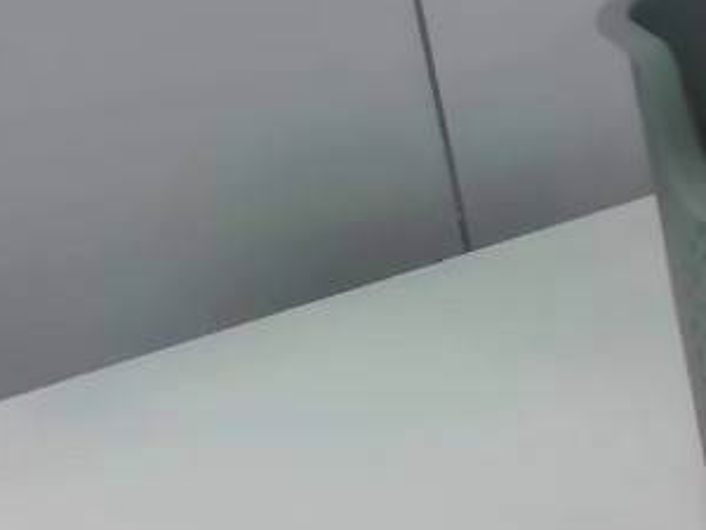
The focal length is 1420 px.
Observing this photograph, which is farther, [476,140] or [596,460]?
[476,140]

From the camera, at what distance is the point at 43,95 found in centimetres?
78.1

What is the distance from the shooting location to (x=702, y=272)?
41.3 centimetres

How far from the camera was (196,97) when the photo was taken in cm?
79.2

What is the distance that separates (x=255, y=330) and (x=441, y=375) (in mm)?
121

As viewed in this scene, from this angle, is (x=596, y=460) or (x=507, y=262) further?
(x=507, y=262)

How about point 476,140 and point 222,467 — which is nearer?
point 222,467

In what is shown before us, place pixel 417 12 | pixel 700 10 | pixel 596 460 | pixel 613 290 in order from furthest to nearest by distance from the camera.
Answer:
1. pixel 417 12
2. pixel 613 290
3. pixel 596 460
4. pixel 700 10

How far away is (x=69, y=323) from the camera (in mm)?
837

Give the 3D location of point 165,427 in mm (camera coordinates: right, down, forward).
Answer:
(-86, 75, 651)

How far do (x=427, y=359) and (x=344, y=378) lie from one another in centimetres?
3.9

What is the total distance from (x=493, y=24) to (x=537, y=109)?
57mm

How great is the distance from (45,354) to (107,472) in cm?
23.4

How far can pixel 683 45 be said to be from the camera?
0.46 meters

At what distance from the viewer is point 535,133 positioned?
0.83 m

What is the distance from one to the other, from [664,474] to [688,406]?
0.05 meters

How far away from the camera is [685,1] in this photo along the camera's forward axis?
0.45 meters

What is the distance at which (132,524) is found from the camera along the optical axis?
0.58m

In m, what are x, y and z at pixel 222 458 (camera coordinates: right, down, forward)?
(-0.056, 0.083, 0.614)

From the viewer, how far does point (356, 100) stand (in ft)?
2.64

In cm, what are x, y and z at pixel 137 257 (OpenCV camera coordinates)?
(-12.6, -0.4, 82.6)

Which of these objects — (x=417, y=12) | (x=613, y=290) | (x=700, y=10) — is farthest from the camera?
(x=417, y=12)

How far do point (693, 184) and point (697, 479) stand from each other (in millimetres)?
178
